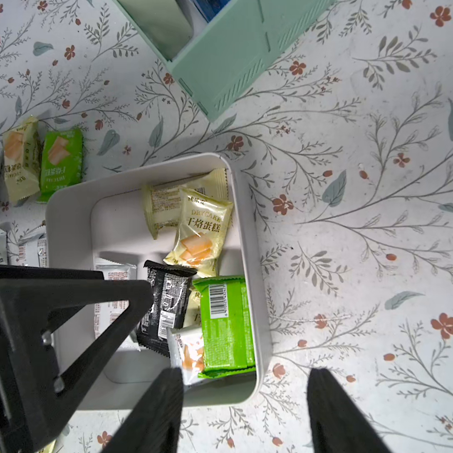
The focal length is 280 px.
1. Looking at this photo directly, which side of the picture is the white packet at pixel (114,271) on, left or right?
left
2. In a copy of this image mirrored top-to-bottom, is the green packet at pixel (61,163) to the right or left of the black packet at pixel (169,279)?
left
3. Suppose the image is rotated so its left edge becomes the top edge. Would the black packet at pixel (169,279) be below or above the green packet at pixel (61,163)?
below
